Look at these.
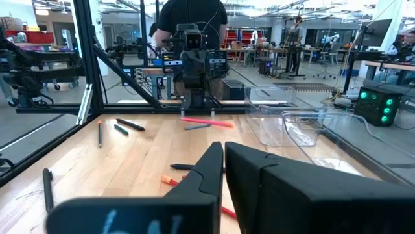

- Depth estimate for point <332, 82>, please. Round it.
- 4.8 m
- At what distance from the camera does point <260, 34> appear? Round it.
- 4.8 m
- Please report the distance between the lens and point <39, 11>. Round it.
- 4.0 m
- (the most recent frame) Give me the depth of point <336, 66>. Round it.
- 5.1 m
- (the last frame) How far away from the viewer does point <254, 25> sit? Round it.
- 4.7 m
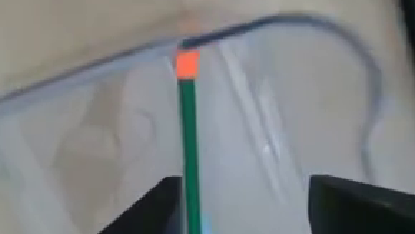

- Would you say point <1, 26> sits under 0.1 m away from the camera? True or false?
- False
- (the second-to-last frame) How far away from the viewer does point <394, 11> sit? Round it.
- 3.6 m
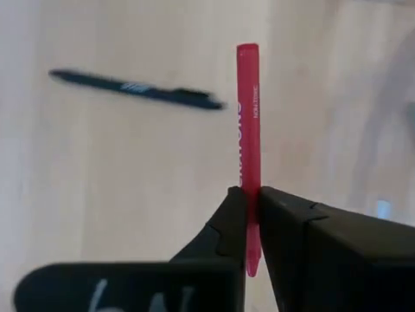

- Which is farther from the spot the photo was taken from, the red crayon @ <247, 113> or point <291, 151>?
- Point <291, 151>
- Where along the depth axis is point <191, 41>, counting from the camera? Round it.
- 0.2 m
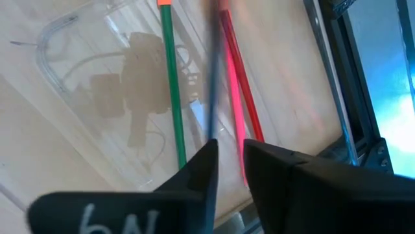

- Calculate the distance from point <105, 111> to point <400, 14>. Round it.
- 0.3 m
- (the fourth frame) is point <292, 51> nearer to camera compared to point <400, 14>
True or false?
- True
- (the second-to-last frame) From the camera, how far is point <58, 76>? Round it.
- 0.2 m
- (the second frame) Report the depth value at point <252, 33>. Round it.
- 0.2 m
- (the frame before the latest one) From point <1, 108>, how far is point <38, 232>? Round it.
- 0.1 m
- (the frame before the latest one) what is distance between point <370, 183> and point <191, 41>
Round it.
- 0.2 m
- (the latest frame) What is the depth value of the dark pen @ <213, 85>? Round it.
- 0.2 m
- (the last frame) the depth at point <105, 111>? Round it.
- 0.2 m
